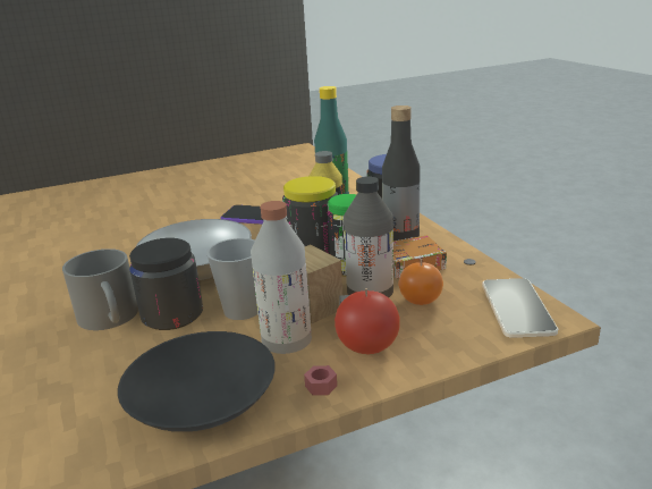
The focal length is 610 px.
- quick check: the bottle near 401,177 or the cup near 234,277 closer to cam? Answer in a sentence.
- In the depth comparison of the bottle near 401,177 and the cup near 234,277, the closer one is the cup.
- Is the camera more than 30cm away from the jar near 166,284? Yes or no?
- Yes
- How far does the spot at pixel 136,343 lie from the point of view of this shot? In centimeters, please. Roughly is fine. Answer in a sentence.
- The spot at pixel 136,343 sits 80cm from the camera.
